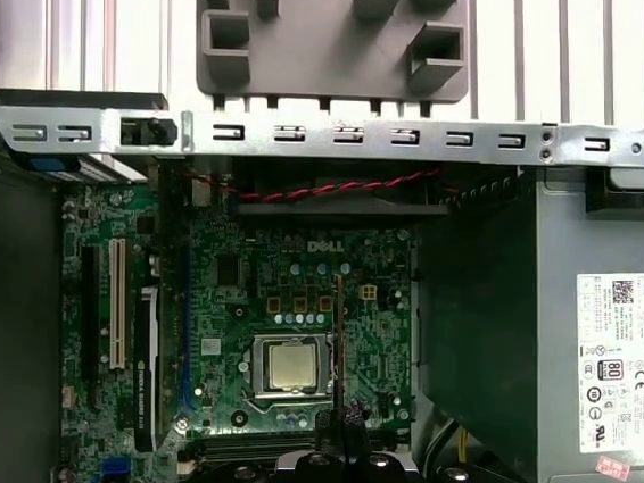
d(the surface at <529, 163>, the surface at <332, 146>):
8.0cm
proximity winner the surface at <48, 118> vs the silver chip at pixel <287, 365>:
the surface at <48, 118>
distance from camera to the surface at <576, 33>:
37.4cm
range the green board at pixel <289, 292> to the surface at <503, 23>:
27.6cm
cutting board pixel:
not in the image
